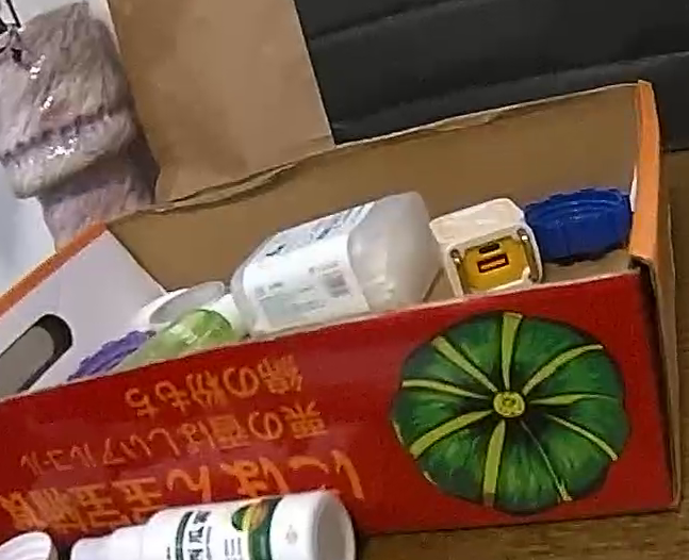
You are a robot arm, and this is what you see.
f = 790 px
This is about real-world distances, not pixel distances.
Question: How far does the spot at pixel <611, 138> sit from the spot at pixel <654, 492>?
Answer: 22.6 centimetres

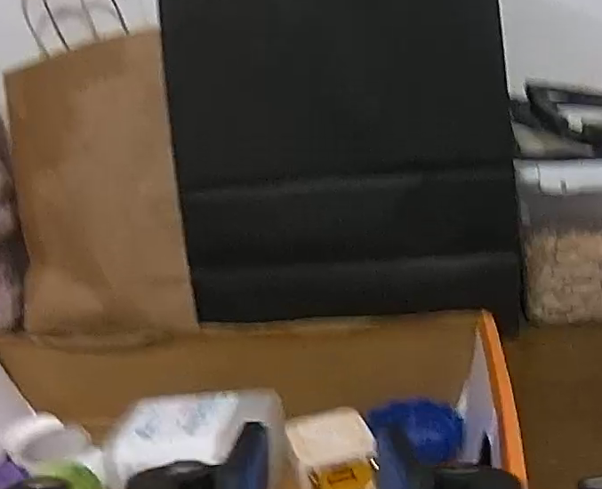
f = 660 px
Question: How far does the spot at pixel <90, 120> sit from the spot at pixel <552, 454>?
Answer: 46.3 centimetres

